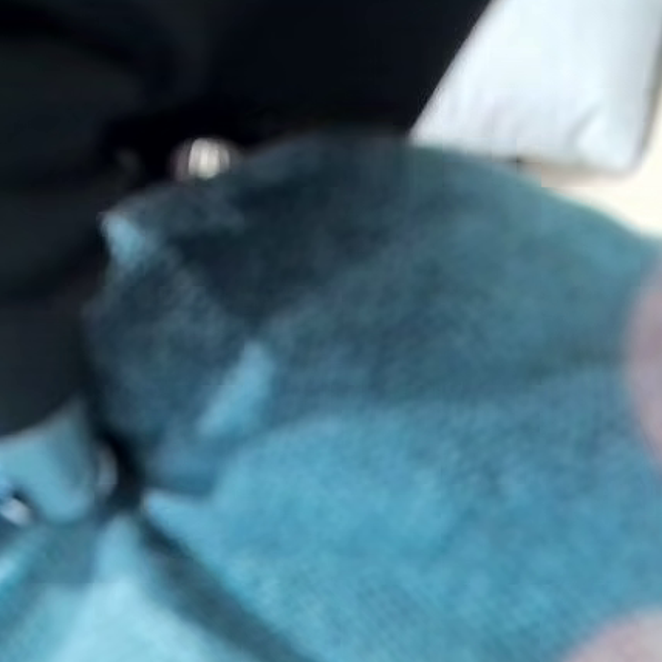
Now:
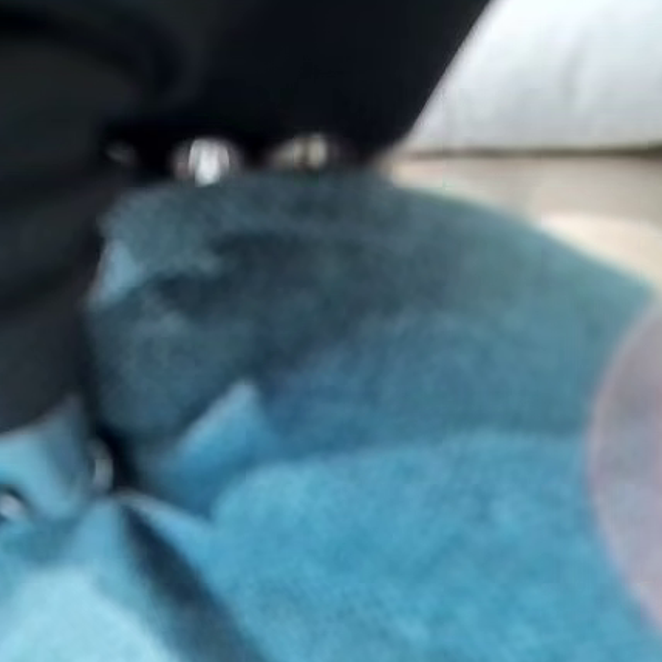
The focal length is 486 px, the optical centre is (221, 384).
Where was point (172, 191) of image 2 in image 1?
moved
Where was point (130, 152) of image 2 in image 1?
on the gripper
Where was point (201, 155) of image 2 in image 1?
moved
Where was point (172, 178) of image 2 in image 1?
on the gripper
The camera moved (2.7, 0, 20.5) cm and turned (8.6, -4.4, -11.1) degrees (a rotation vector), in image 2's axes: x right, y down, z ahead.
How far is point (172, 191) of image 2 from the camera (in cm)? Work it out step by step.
In image 1: it moved, so can't triangulate
Estimated depth ≈ 8.3 cm
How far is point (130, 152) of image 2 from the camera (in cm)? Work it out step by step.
In image 1: it moves with the camera, so can't triangulate
Estimated depth ≈ 8.5 cm
